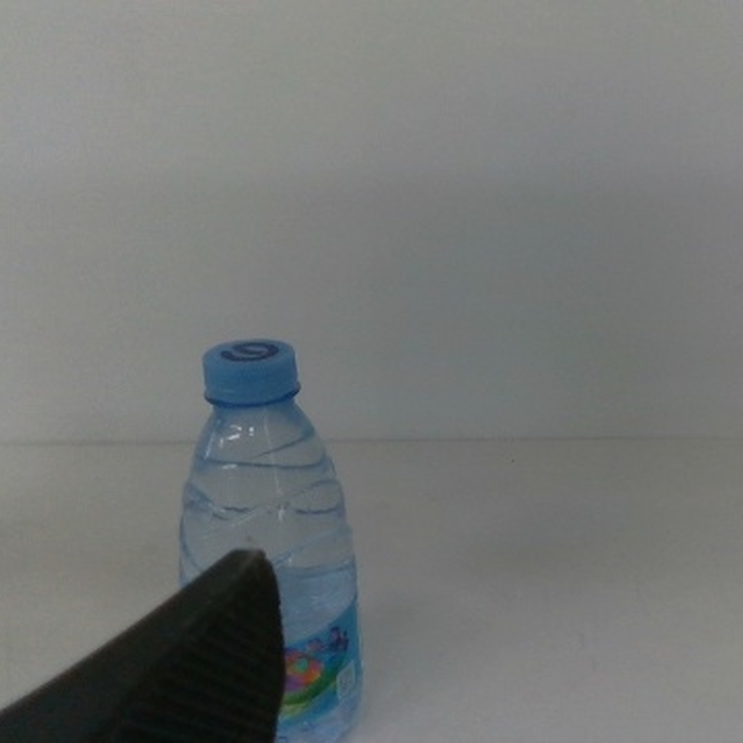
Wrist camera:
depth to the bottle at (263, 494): 323 millimeters
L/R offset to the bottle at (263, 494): left 94 millimeters
